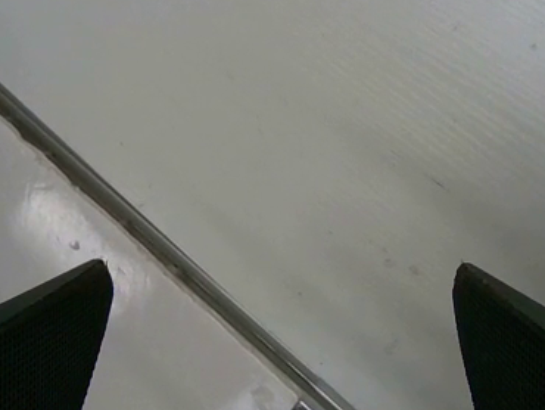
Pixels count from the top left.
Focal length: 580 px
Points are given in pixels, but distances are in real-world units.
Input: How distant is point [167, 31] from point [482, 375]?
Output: Somewhere around 12 inches.
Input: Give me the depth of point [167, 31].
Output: Close to 15 inches.
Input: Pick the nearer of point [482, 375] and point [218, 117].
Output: Point [482, 375] is closer.
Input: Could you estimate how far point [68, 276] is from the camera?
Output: Somewhere near 5 inches.
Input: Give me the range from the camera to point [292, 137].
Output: The camera is 13 inches from point [292, 137].
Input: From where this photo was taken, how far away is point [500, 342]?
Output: 4 inches or so.
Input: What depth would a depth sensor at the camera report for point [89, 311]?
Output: About 5 inches from the camera.
